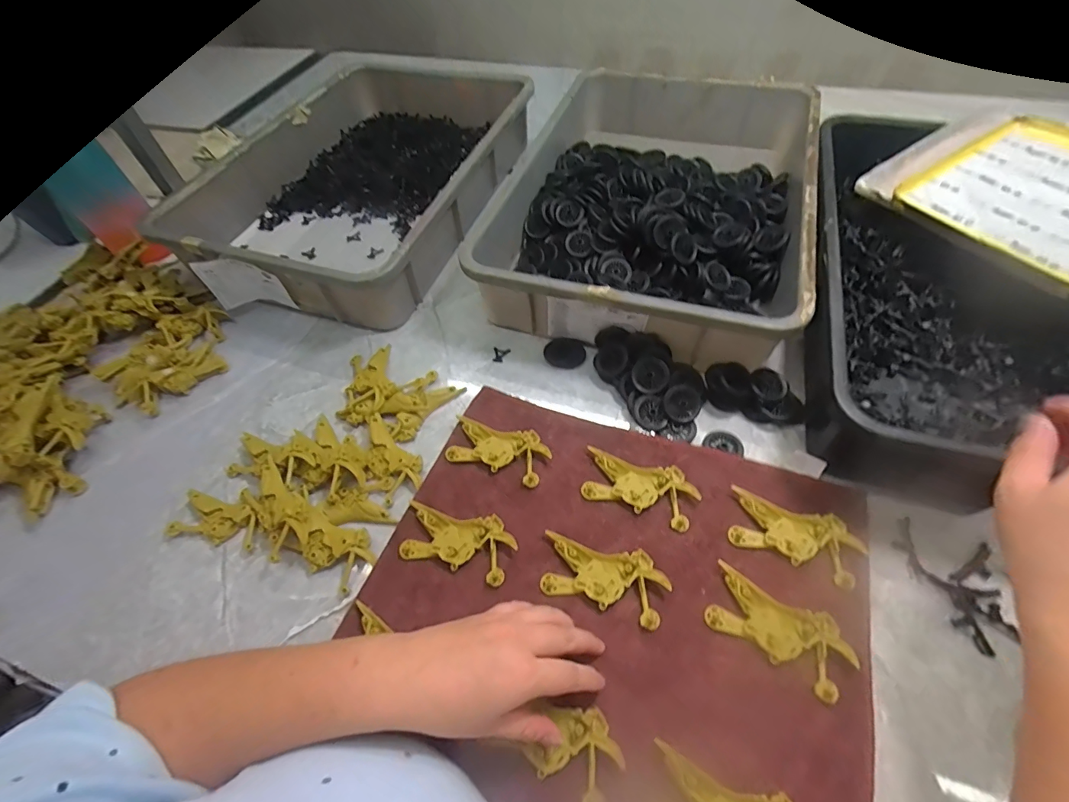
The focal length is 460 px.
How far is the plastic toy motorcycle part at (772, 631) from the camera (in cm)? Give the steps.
Edges: (722, 577), (860, 667)
Actual size ≈ 12.6 cm
Size in pixels = sqrt((860 - 722)^2 + (667 - 577)^2) = 165 px
Depth = focal length * actual size / size in pixels = 460 * 12.6 / 165 = 35.1 cm
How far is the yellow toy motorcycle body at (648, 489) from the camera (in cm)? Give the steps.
Edges: (589, 453), (700, 493)
Actual size ≈ 11.0 cm
Size in pixels = sqrt((700 - 589)^2 + (493 - 453)^2) = 118 px
Depth = focal length * actual size / size in pixels = 460 * 11.0 / 118 = 42.9 cm
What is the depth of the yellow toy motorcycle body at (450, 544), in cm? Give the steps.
Edges: (414, 515), (518, 547)
Actual size ≈ 9.6 cm
Size in pixels = sqrt((518 - 414)^2 + (547 - 515)^2) = 109 px
Depth = focal length * actual size / size in pixels = 460 * 9.6 / 109 = 40.5 cm
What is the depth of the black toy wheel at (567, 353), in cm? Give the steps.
Edges: (542, 353), (587, 353)
Actual size ≈ 5.1 cm
Size in pixels = 587 - 542 = 45 px
Depth = focal length * actual size / size in pixels = 460 * 5.1 / 45 = 52.1 cm
